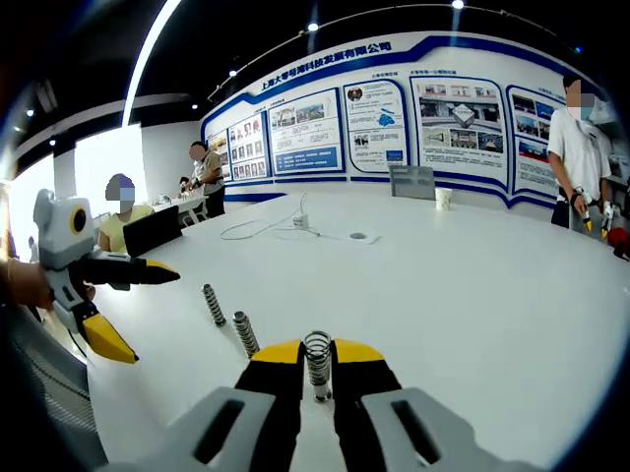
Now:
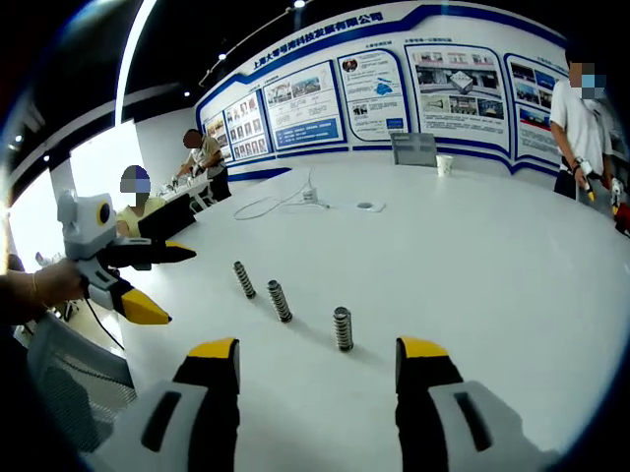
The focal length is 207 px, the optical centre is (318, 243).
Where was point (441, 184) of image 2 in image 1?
[438, 216]
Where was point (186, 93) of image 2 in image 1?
[194, 106]
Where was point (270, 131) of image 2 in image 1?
[270, 154]
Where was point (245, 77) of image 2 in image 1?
[252, 97]
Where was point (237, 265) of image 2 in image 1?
[206, 289]
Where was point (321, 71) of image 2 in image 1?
[326, 98]
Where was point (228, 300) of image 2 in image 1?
[197, 324]
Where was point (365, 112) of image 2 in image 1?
[366, 143]
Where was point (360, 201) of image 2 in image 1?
[353, 231]
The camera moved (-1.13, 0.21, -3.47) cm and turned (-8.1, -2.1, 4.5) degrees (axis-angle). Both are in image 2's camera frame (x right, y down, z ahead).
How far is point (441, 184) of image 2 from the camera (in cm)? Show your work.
Same point in image 1: (438, 216)
Lens distortion: too large to triangulate
Depth ≈ 60.9 cm
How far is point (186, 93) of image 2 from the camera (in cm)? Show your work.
Same point in image 1: (194, 106)
Lens distortion: too large to triangulate
Depth ≈ 286.3 cm
